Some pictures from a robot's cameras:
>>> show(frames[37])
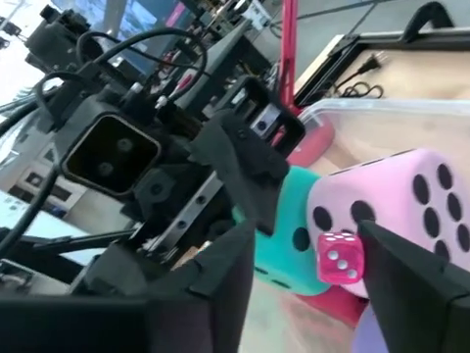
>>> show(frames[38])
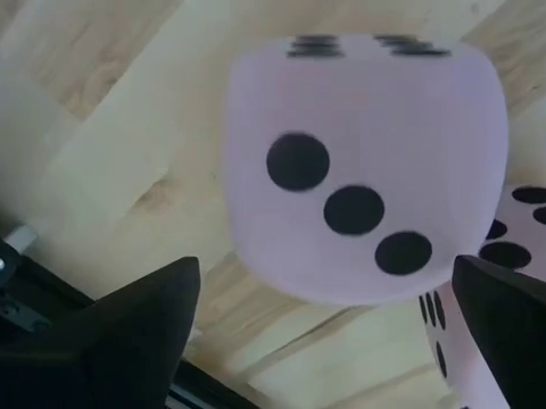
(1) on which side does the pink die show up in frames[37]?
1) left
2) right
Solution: 2
